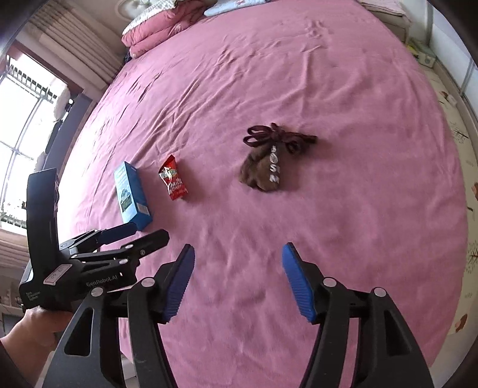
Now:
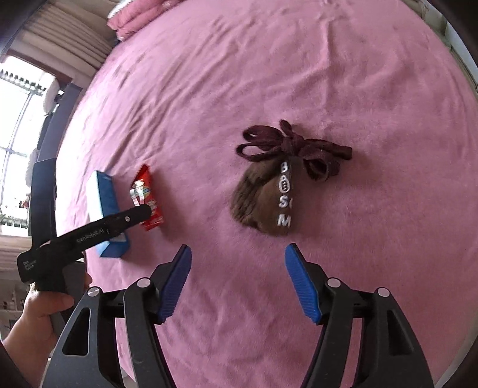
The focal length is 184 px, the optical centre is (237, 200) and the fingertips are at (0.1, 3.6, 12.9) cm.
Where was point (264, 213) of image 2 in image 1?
[261, 175]
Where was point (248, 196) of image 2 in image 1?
[251, 166]
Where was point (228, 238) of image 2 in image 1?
[237, 198]
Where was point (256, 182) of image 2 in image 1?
[256, 159]
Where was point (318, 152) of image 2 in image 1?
[293, 137]
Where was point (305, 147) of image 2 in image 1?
[285, 135]
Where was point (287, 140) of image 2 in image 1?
[275, 132]
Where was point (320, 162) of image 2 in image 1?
[294, 144]
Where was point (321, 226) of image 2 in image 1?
[299, 183]
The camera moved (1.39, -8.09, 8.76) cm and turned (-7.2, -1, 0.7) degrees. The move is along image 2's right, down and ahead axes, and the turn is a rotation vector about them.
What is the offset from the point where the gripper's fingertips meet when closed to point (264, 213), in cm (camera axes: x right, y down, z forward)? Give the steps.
Match in image 1: (261, 175)
Lens distortion: small
With the camera's turn undone = (261, 175) rotated by (7.2, 1, -0.7) degrees = (264, 150)
Shift in y = 150 - 213 = -63 px
Pixels from centre = 150 - 200 = -50 px
Depth = (focal length · move down - pixels from centre · move ahead) / shift = (184 · (-8.09) - (-50) · 8.76) / (-63) = (-1488.56 - (-438)) / (-63) = -1050.56 / (-63) = 16.7 cm
Right of the camera = (x - centre x) · depth / focal length = (264 - 237) · 16.7 / 184 = 2.5 cm
Down from the camera = (y - centre y) · depth / focal length = (213 - 200) · 16.7 / 184 = 1.2 cm
Offset = (right, down, depth) - fingertips = (2.5, 1.2, 16.7) - (0.1, 3.6, 12.9) = (2.4, -2.4, 3.8) cm
Between the fingers? no
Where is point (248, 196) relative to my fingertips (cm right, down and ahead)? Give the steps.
Match in image 1: (251, 166)
Lens distortion: small
With the camera's turn undone = (251, 166) rotated by (7.2, 1, -0.7) degrees = (254, 141)
Shift in y = 141 - 196 = -55 px
Pixels from centre = 141 - 200 = -59 px
Depth = (focal length · move down - pixels from centre · move ahead) / shift = (184 · (-8.09) - (-59) · 8.76) / (-55) = (-1488.56 - (-516.84)) / (-55) = -971.72 / (-55) = 17.7 cm
Right of the camera = (x - centre x) · depth / focal length = (248 - 237) · 17.7 / 184 = 1.1 cm
Down from the camera = (y - centre y) · depth / focal length = (196 - 200) · 17.7 / 184 = -0.4 cm
Offset = (right, down, depth) - fingertips = (1.1, -0.4, 17.7) - (0.1, 3.6, 12.9) = (1.0, -4.0, 4.8) cm
Between the fingers? no
